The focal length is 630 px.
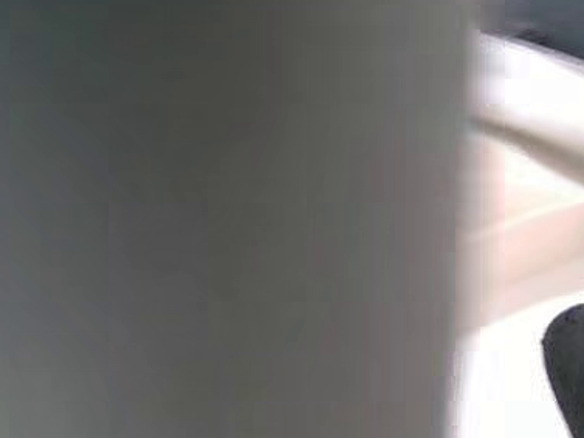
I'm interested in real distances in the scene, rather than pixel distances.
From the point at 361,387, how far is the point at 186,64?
0.03 m

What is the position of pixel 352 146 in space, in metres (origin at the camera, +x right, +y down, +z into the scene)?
(0.005, -0.006, 0.053)

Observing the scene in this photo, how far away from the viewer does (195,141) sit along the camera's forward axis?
4.9cm

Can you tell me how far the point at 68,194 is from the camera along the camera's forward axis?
0.161 feet

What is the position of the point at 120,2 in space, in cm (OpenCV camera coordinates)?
(-1.2, -1.5, 4.5)

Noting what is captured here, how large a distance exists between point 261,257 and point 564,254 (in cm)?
34.9

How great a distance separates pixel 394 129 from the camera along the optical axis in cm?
5.4

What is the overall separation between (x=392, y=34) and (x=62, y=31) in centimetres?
2.5

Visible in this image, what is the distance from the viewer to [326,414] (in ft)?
0.19

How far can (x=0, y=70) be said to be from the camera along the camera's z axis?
4.6cm

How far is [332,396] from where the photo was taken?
58mm

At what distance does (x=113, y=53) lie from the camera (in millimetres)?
46

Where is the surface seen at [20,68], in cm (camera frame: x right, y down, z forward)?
(-1.9, -1.1, 4.6)

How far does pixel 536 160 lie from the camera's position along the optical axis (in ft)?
1.44

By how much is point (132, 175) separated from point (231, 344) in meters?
0.02

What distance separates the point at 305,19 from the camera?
1.90 inches

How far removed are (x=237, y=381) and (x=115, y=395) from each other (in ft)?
0.04
